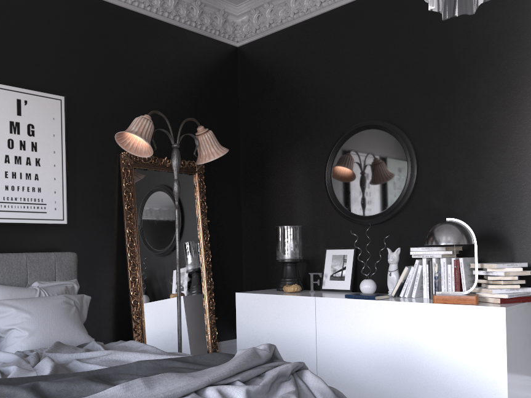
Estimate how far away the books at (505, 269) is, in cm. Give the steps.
Opposite edges: (484, 269), (523, 269)
Physical size ≈ 27.2 cm
Size in the image = 523 - 484 = 39 px
Focal length ≈ 540 px
Distance = focal length · physical size / size in the image = 540 · 27.2 / 39 = 376.6 cm
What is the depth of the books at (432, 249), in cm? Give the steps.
Opposite edges: (410, 249), (462, 248)
Physical size ≈ 40.0 cm
Size in the image = √((462 - 410)² + (249 - 248)²) = 52 px
Distance = focal length · physical size / size in the image = 540 · 40.0 / 52 = 415.4 cm
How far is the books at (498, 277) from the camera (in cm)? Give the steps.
Opposite edges: (479, 275), (518, 276)
Physical size ≈ 27.4 cm
Size in the image = √((518 - 479)² + (276 - 275)²) = 39 px
Distance = focal length · physical size / size in the image = 540 · 27.4 / 39 = 379.4 cm
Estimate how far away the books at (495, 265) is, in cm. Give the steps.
Opposite edges: (469, 266), (528, 265)
Physical size ≈ 41.0 cm
Size in the image = √((528 - 469)² + (266 - 265)²) = 59 px
Distance = focal length · physical size / size in the image = 540 · 41.0 / 59 = 375.3 cm
